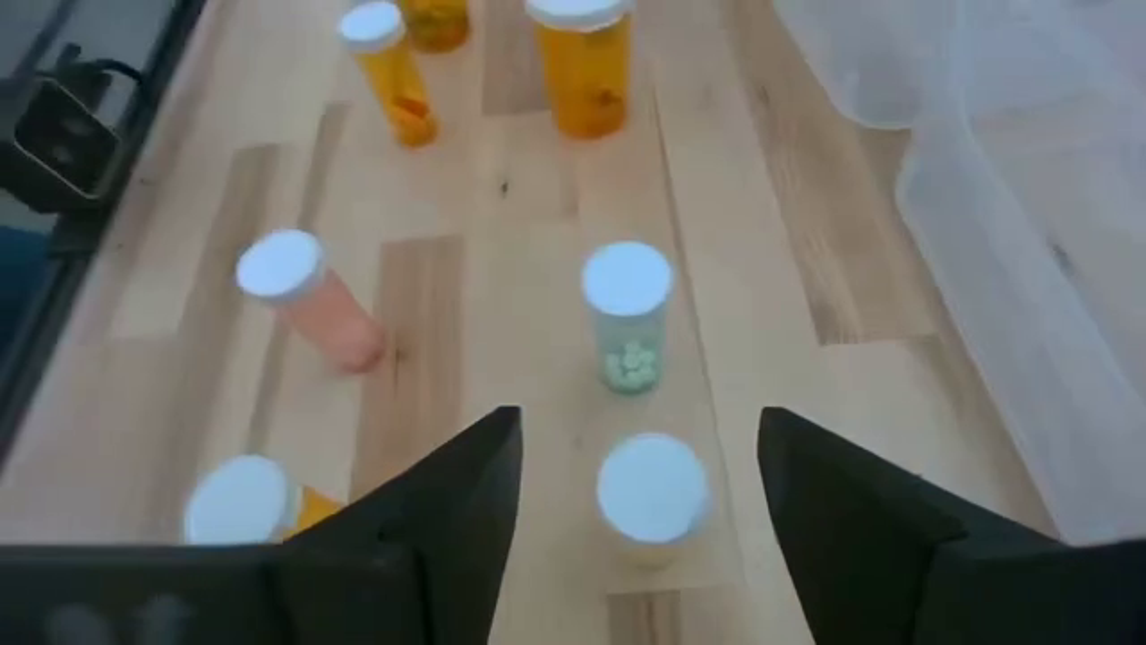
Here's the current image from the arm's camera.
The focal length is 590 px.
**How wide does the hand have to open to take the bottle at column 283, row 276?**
2.4 centimeters

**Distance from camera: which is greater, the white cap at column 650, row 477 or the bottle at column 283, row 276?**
the bottle

